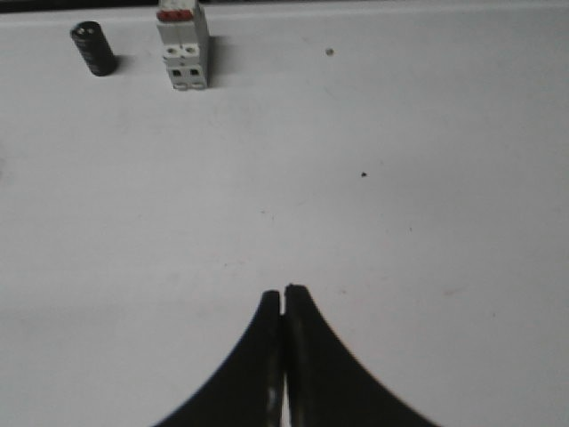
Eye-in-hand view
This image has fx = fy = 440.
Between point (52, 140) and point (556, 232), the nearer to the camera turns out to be point (556, 232).
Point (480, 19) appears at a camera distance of 0.51 metres.
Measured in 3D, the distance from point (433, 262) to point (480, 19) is 0.32 metres.
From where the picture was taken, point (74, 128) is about 0.43 metres away.
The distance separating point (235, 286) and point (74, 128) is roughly 0.24 metres.
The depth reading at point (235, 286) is 0.34 metres.
